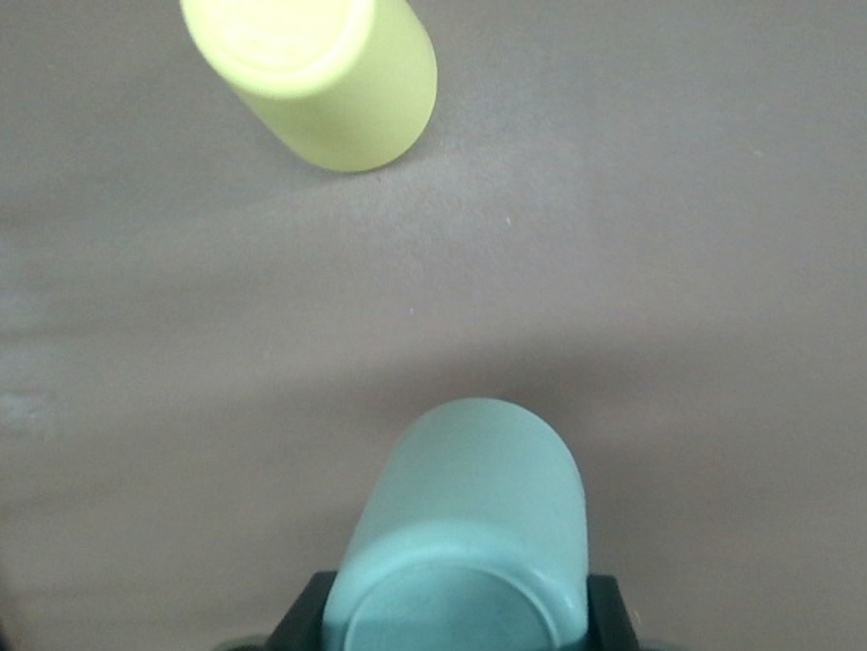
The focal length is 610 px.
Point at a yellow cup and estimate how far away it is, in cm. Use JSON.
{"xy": [338, 78], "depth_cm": 18.1}
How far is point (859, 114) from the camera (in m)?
0.258
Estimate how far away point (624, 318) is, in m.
0.272
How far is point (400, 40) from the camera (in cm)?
20.5
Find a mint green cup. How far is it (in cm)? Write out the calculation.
Pixel: (454, 620)
Opposite edges: (337, 578), (585, 578)
Apparent span = 585 - 337 = 248 px
Physical span: about 5.2 cm
Distance = focal length * physical span / apparent span = 610 * 5.2 / 248 = 12.8 cm
